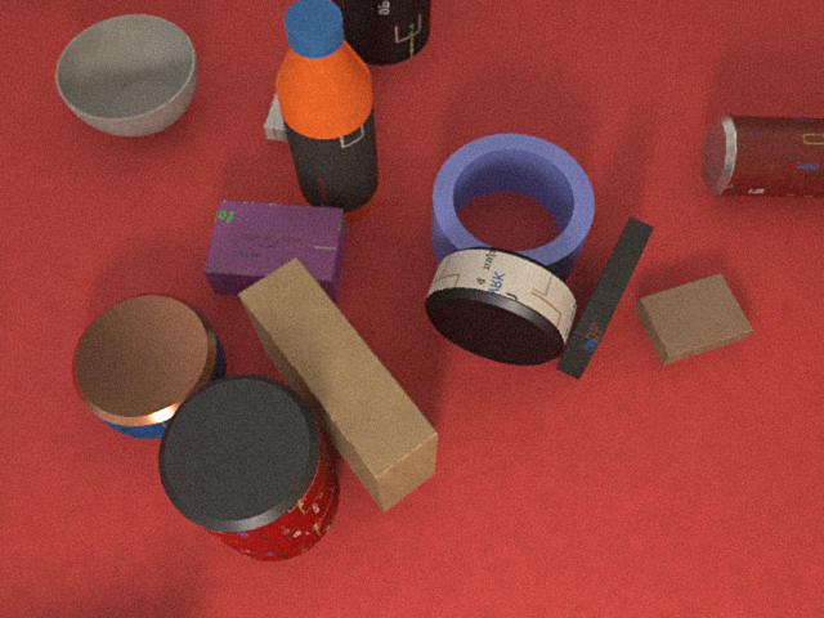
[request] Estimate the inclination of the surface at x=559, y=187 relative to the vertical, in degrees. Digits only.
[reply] 0
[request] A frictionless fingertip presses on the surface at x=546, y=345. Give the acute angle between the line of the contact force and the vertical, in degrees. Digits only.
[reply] 89
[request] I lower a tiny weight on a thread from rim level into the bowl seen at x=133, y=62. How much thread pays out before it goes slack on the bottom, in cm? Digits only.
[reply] 4.2
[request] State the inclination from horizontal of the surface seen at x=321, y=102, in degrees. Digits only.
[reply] 65
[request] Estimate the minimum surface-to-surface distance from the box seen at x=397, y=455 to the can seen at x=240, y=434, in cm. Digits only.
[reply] 0.7
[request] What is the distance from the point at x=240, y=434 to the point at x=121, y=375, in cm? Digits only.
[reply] 13.0
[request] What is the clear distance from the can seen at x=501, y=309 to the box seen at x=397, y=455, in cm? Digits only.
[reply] 4.9
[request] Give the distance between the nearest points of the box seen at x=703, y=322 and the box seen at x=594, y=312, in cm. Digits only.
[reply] 1.2
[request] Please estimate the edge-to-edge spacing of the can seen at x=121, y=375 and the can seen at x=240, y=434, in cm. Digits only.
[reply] 3.0
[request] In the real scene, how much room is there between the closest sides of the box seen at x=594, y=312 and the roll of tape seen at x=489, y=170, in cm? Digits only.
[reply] 1.9
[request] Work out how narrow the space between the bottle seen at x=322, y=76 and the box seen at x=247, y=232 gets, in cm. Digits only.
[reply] 0.6
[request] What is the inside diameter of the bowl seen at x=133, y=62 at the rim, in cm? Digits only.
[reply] 9.2
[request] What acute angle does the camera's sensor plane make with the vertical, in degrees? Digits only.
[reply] 65
